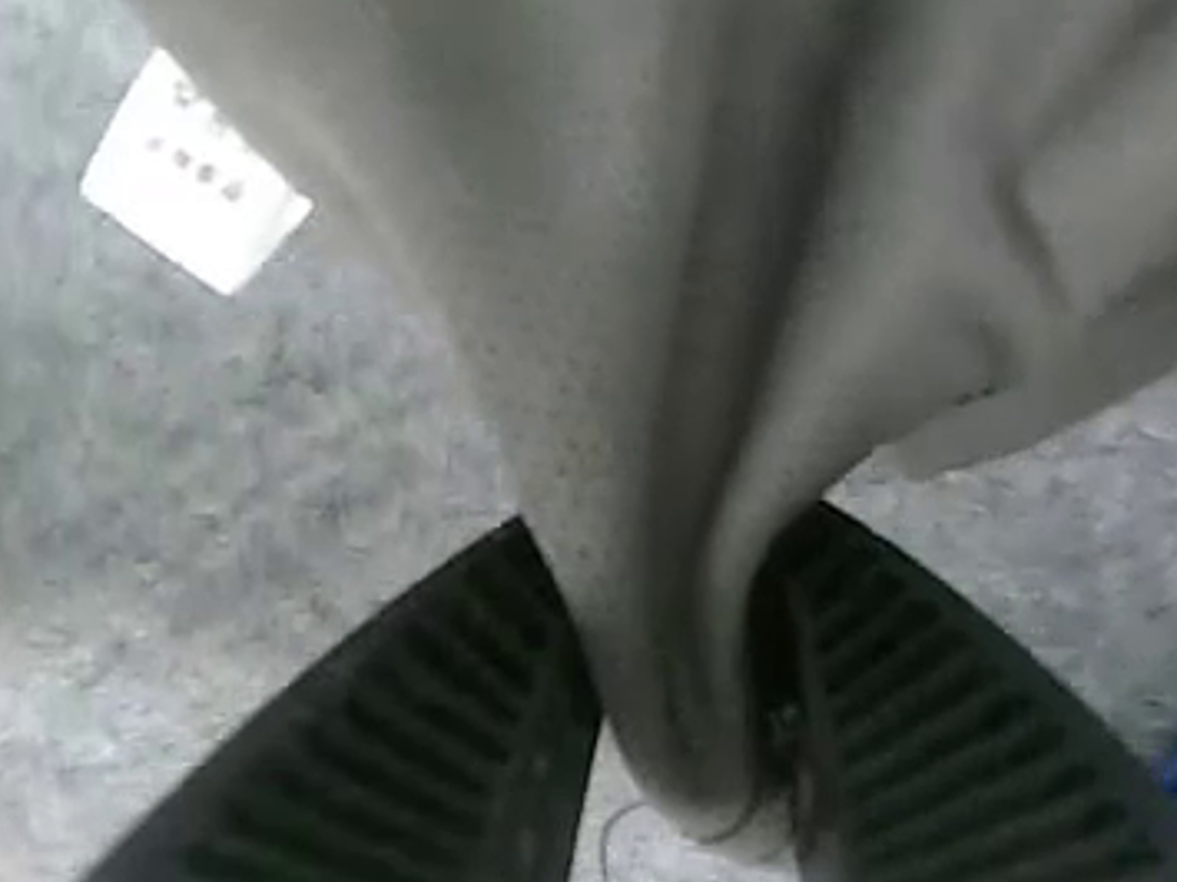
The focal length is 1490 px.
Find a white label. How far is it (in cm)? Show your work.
Location: (193, 174)
Opposite edges: (113, 115), (271, 257)
Size in pixels = √((271 − 113)² + (257 − 115)²) = 212 px
Actual size ≈ 2.6 cm
Depth = focal length × actual size / size in pixels = 1490 × 2.6 / 212 = 18.3 cm
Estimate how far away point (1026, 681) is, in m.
0.103
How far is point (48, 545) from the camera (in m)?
0.227
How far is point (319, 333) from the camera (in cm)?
20.0
